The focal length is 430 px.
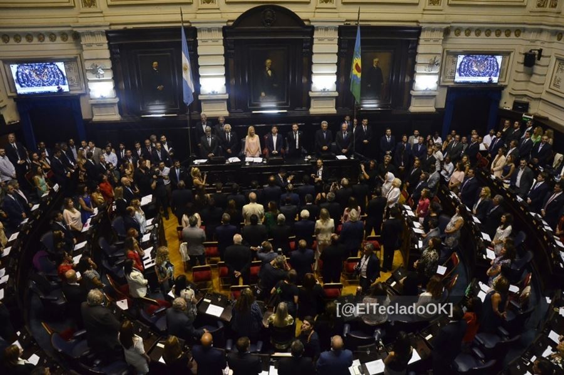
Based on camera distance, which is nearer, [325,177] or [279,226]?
[279,226]

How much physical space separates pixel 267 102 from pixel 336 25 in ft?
10.7

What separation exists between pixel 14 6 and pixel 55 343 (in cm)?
1105

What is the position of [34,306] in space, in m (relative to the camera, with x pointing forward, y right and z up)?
(8.29, -4.80, -2.30)

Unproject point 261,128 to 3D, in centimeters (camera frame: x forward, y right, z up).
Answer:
(1427, -68, 198)

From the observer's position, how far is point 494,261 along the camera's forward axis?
7992 millimetres

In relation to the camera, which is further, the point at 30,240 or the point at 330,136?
the point at 330,136

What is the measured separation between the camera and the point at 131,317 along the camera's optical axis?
22.4 ft

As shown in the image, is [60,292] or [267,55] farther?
[267,55]

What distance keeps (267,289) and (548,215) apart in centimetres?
678

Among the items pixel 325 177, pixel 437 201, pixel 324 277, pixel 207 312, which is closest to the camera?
pixel 207 312

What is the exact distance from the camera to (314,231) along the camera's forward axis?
8.70 m

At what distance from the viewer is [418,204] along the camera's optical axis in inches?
395

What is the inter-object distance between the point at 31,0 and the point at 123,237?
8540mm

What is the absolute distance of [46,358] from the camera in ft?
19.2

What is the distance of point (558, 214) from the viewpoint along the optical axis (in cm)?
950

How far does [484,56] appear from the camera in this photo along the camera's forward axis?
14625 mm

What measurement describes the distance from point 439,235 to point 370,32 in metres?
7.79

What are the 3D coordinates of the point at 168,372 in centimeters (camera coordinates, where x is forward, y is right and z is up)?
(559, -148, -242)

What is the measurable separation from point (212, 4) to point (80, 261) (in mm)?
8909

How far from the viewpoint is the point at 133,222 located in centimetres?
885

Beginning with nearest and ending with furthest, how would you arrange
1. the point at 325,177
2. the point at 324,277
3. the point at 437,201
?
1. the point at 324,277
2. the point at 437,201
3. the point at 325,177

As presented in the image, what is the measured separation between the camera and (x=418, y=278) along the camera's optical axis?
6.94 metres
